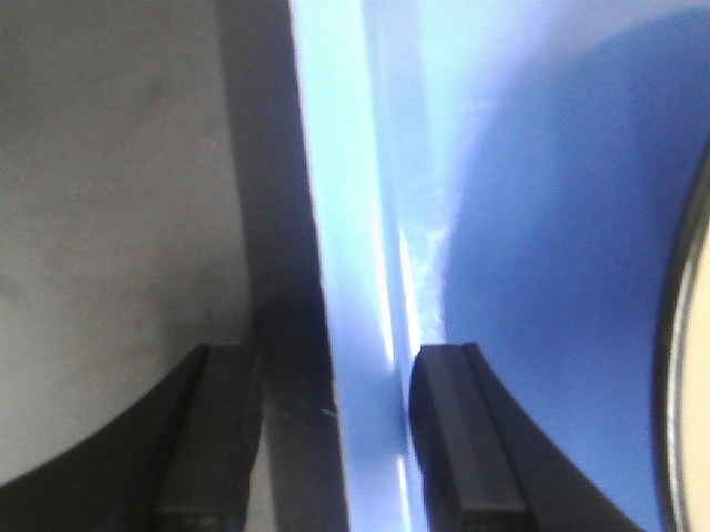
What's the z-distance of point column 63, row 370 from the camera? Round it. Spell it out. fourteen centimetres
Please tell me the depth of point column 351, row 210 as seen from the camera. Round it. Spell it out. twelve centimetres
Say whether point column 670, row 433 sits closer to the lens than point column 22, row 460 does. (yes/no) yes
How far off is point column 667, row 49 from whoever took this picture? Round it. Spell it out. seventeen centimetres
